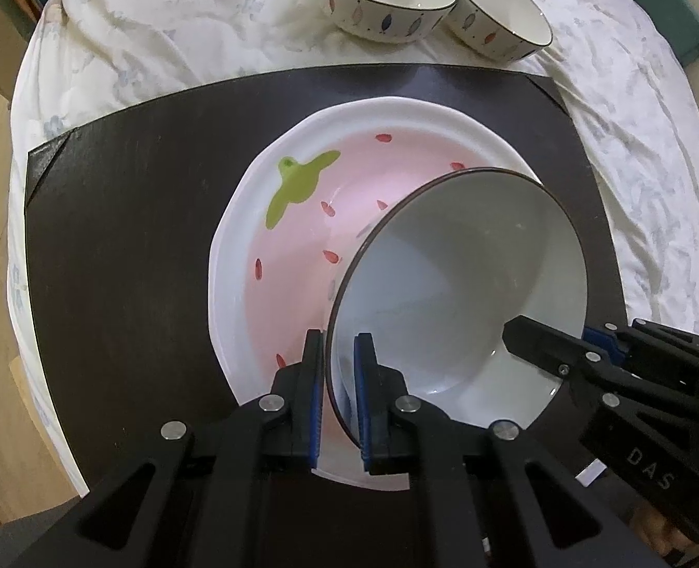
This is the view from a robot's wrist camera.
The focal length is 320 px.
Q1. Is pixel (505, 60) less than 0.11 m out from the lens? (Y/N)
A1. N.

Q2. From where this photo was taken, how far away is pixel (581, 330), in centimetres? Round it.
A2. Pixel (581, 330) sits about 12 cm away.

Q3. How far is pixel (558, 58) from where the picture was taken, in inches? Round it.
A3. Close to 9 in.

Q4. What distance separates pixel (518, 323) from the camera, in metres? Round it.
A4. Approximately 0.13 m.

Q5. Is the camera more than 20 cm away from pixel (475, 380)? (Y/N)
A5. N.

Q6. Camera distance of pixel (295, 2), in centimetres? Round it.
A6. Looks like 18 cm.

